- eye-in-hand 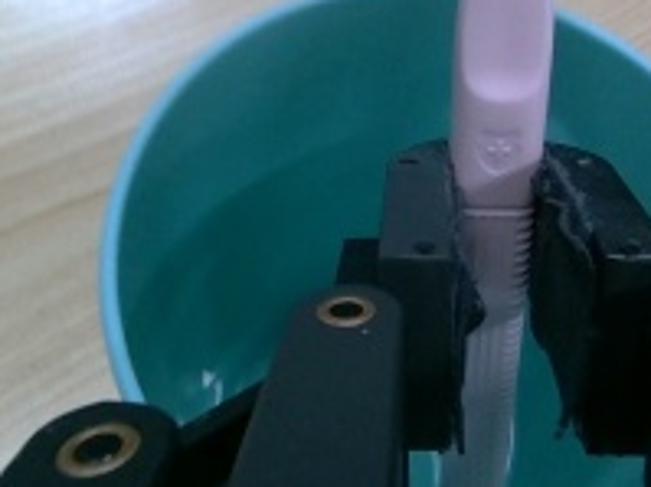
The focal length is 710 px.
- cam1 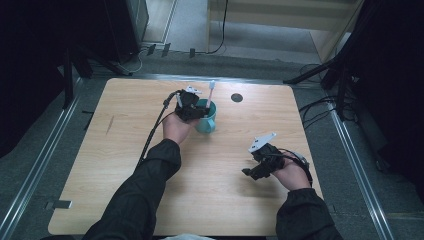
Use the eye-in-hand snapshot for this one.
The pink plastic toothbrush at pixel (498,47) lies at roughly 9.0cm from the camera.
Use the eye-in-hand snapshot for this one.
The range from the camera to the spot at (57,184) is 20.0cm.
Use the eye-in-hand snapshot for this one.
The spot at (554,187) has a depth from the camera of 9.1cm.
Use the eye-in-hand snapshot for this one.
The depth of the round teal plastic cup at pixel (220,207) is 12.4cm.
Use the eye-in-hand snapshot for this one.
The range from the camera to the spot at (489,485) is 11.8cm.
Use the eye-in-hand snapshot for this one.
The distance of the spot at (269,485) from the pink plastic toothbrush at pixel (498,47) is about 6.2cm.
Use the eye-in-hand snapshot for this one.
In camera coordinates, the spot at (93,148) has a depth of 20.6cm.
